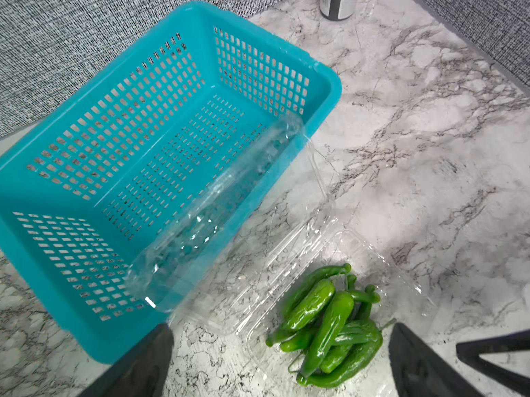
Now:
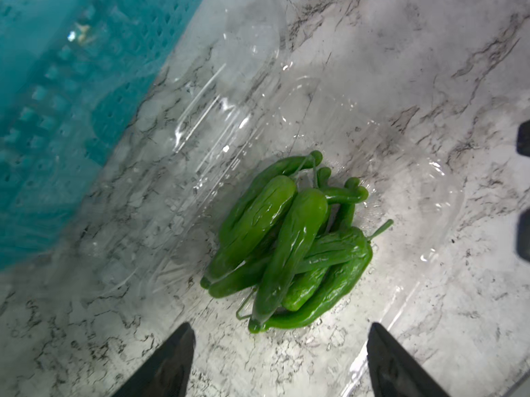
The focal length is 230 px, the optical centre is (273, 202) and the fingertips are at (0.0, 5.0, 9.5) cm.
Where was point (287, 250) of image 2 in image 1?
[327, 329]
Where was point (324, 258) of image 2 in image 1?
[350, 337]
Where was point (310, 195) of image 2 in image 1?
[342, 295]
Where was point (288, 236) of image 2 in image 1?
[328, 320]
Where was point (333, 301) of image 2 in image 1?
[355, 371]
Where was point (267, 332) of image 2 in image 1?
[306, 388]
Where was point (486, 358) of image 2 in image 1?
out of view
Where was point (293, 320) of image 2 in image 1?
[326, 380]
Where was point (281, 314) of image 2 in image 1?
[318, 374]
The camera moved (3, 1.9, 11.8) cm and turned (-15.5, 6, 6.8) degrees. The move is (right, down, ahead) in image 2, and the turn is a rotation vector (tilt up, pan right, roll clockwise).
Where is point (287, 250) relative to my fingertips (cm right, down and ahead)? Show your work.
Same point in image 1: (327, 329)
Lens distortion: small
With the camera's turn undone = (327, 329) rotated by (15.5, -6, -6.8) degrees = (308, 250)
Parallax in x = 308 - 287 = 21 px
Pixels from centre = 308 - 273 = 35 px
Depth = (focal length * move right - pixels from centre * move ahead) / parallax = (230 * 3 - 35 * 11.8) / 21 = (690 - 413) / 21 = 277 / 21 = 13.2 cm
Right of the camera: about 0.8 cm
Down from the camera: about 2.6 cm
From the fingertips = (right, down, depth) - fingertips = (0.8, 2.6, 13.2) - (0.0, 5.0, 9.5) = (0.8, -2.4, 3.7) cm
If I closed now, would that point be between the fingertips? no
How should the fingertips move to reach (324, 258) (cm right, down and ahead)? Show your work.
Same point in image 1: (350, 337)
Lens distortion: small
With the camera's turn undone = (350, 337) rotated by (15.5, -6, -6.8) degrees = (328, 254)
Parallax in x = 328 - 324 = 4 px, too small to triangulate
Depth by eye: about 14.9 cm
Right of the camera: about 3.3 cm
Down from the camera: about 3.3 cm
From the fingertips = (right, down, depth) - fingertips = (3.3, 3.3, 14.9) - (0.0, 5.0, 9.5) = (3.3, -1.7, 5.4) cm
If I closed now, would that point be between the fingertips? no
